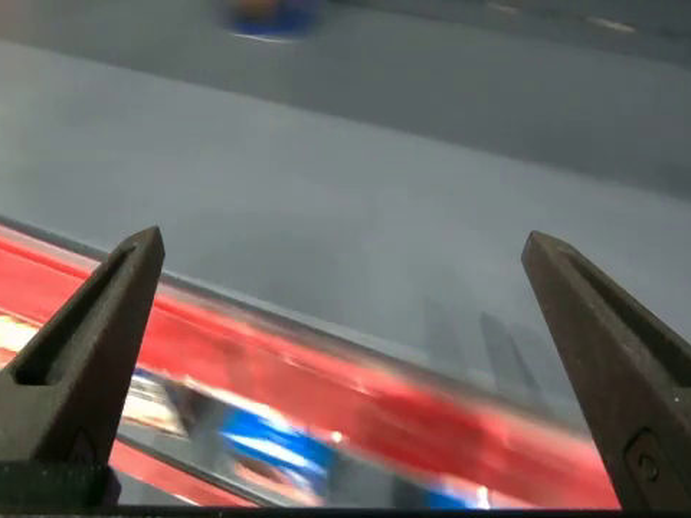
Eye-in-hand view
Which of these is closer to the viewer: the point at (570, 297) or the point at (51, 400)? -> the point at (51, 400)
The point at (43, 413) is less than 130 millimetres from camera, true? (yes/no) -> yes
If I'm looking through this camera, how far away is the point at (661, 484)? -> 77 millimetres
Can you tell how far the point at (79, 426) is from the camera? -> 73 millimetres
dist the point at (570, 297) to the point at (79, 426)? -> 97 millimetres
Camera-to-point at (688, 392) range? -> 78 millimetres
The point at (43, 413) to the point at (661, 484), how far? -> 95 millimetres
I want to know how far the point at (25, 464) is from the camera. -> 58 millimetres
